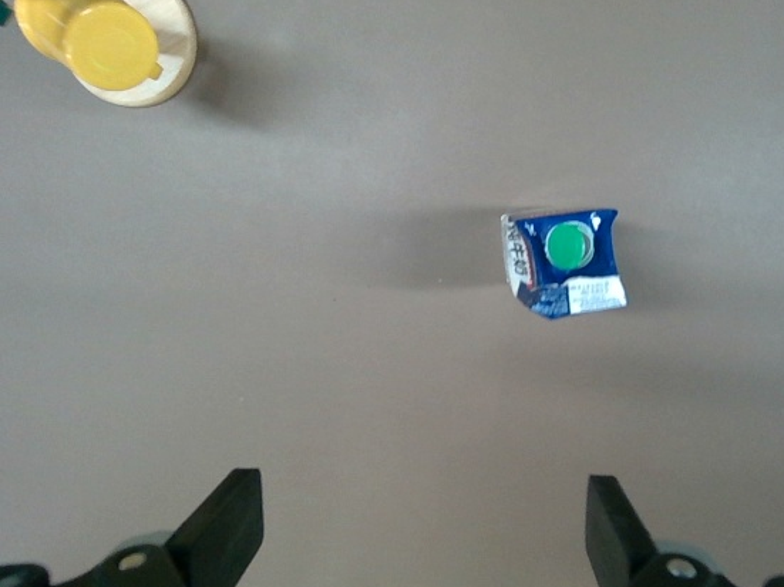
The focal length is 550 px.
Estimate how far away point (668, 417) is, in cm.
60.2
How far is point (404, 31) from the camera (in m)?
0.539
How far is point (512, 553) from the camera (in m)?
0.632
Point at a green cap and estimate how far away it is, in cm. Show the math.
Pixel: (571, 239)
Endpoints: (569, 222), (569, 270)
Span in the image = 270 - 222 = 48 px
Physical span ≈ 3.4 cm
Distance from the camera = focal length × physical span / span in the image = 550 × 3.4 / 48 = 39.0 cm
